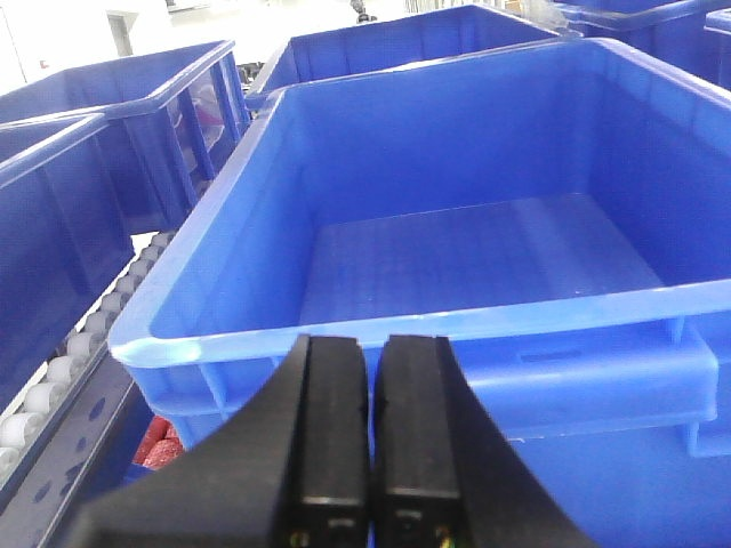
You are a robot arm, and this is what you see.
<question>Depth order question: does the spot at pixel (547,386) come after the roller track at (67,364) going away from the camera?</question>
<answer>No.</answer>
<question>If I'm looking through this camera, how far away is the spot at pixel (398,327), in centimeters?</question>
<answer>19.5 cm.</answer>
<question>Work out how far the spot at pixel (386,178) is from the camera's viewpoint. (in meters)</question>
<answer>0.609 m.</answer>
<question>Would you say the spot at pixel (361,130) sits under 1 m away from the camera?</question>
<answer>Yes.</answer>
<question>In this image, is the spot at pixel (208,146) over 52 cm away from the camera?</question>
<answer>Yes.</answer>
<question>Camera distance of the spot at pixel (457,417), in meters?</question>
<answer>0.092 m.</answer>
